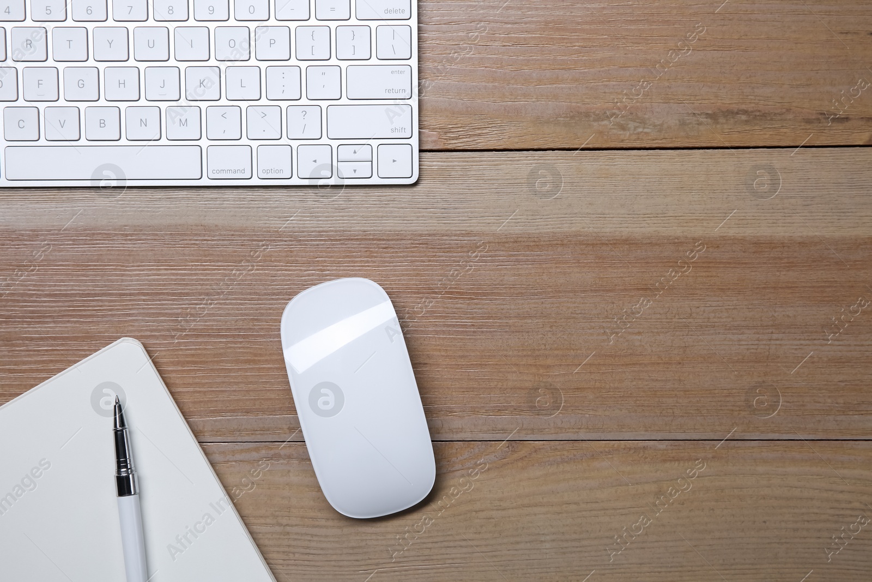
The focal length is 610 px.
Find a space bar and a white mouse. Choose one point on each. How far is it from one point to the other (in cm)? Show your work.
Space bar: at (103, 162), depth ≈ 29.1 cm
White mouse: at (357, 399), depth ≈ 27.5 cm
Offset in the image plane ≈ 16.4 cm
Depth offset = 29.1 − 27.5 = 1.6 cm
Total distance = √(offset in the image plane² + depth offset²) = √(16.4² + 1.6²) = 16.5 cm
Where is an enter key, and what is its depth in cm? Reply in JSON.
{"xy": [379, 81], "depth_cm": 29.2}
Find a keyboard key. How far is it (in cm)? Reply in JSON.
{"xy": [369, 121], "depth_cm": 29.2}
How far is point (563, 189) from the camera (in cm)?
30.6
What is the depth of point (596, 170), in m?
0.306
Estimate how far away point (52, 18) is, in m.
0.289
